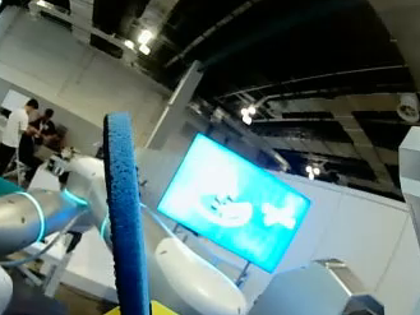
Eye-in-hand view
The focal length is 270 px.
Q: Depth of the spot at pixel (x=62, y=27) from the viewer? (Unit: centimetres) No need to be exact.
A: 701 cm
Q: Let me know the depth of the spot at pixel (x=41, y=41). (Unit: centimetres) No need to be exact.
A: 676 cm
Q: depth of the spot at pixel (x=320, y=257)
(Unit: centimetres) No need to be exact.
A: 275 cm
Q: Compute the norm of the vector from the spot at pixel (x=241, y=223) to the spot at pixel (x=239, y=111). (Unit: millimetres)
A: 6561 mm
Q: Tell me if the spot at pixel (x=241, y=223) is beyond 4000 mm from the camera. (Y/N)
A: N
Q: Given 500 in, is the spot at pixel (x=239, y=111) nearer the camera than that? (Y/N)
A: Y
